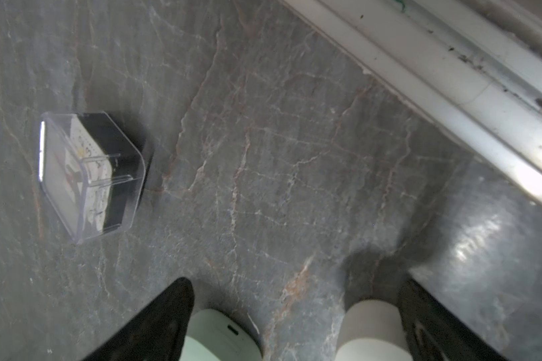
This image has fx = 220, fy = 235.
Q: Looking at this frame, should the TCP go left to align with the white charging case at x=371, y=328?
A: Nope.
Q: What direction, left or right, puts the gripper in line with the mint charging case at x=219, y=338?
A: Hmm, left.
